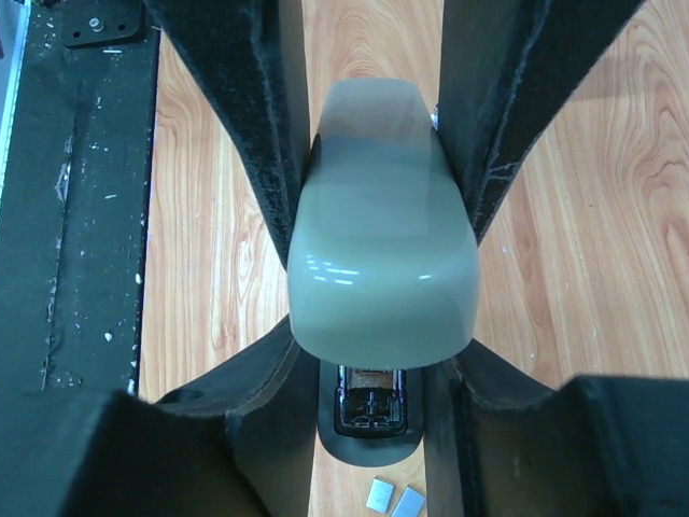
How distant is the surface at x=666, y=30 from the surface at x=559, y=360 (millimeters)? Answer: About 254 millimetres.
What distance separates the surface at x=556, y=327 from the camera (millimeters)? Answer: About 279 millimetres.
Depth reading at the surface at x=444, y=142 (millimeters)? Answer: About 92 millimetres.
Which lies at a shorter distance from the camera: the surface at x=62, y=369 or the surface at x=27, y=111? Answer: The surface at x=62, y=369.
Guess how far the surface at x=559, y=360 is from the lens. Measure in millimeters. Answer: About 274 millimetres.
How far does the surface at x=666, y=30 lie from the point of view of this shot (millimeters)? Answer: About 319 millimetres.
Could you estimate how far the surface at x=299, y=461 is from the camera (millimeters)? Answer: About 105 millimetres.
The surface at x=27, y=111 from the surface at x=444, y=142, distance (millimeters)? Answer: About 418 millimetres.
